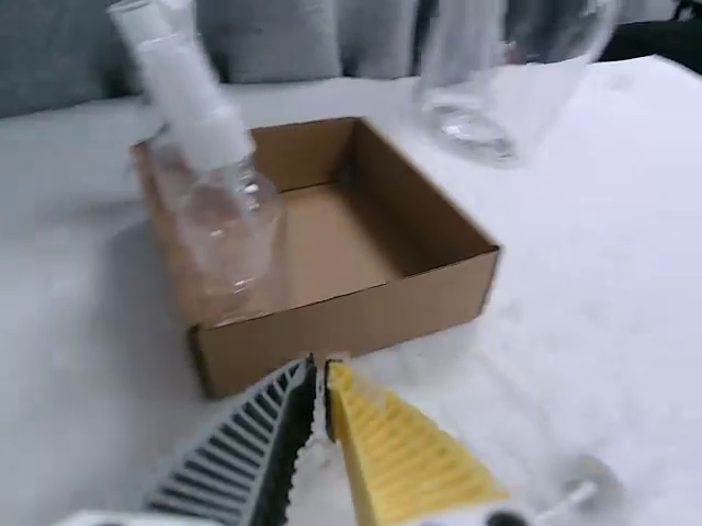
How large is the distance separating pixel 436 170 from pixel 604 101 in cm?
27.0

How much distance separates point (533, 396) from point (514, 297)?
6.9cm

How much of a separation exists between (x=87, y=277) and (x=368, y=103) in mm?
313

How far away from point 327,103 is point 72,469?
0.379 m

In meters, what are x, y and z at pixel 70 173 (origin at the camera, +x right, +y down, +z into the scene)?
(-0.201, -0.064, 0.355)

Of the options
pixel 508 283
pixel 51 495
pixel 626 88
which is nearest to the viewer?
pixel 51 495

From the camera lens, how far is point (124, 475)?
0.654ft

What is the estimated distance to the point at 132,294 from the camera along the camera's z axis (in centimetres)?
27.3

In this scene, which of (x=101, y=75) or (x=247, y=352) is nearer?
(x=247, y=352)

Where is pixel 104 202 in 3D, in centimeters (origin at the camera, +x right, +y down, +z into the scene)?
(-16.7, -4.1, 33.4)

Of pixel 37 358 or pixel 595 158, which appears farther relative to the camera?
pixel 595 158

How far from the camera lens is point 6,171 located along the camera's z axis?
1.146ft

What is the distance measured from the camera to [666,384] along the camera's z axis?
0.842 ft

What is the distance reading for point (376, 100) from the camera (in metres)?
0.494

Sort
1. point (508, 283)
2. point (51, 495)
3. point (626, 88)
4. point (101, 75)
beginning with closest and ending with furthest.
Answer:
1. point (51, 495)
2. point (508, 283)
3. point (101, 75)
4. point (626, 88)

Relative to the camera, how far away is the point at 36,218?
1.035 feet

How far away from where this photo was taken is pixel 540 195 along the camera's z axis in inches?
15.09

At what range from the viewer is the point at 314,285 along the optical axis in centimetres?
29.5

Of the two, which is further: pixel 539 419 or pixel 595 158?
pixel 595 158

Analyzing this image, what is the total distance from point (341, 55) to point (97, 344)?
14.86 inches

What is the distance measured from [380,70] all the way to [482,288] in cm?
32.9

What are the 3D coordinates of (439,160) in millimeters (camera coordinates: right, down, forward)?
(72, -86, 413)

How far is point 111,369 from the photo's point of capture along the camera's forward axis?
0.774ft
